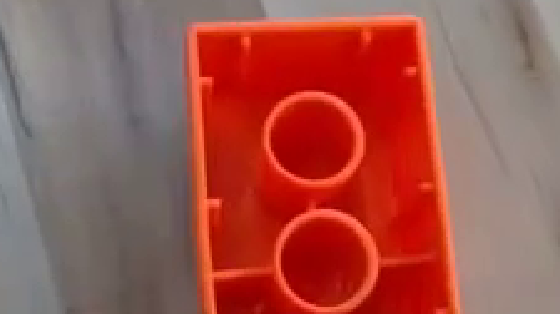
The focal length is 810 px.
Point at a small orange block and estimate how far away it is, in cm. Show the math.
Position in the image: (327, 285)
Edges: (200, 287), (451, 273)
Span in the image = √((451 − 200)² + (287 − 273)²) = 251 px
Physical span ≈ 3.0 cm
Depth = focal length × physical span / span in the image = 810 × 3.0 / 251 = 9.7 cm
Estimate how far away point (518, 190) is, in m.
0.13
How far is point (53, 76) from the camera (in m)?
0.13
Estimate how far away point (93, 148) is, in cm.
12.4
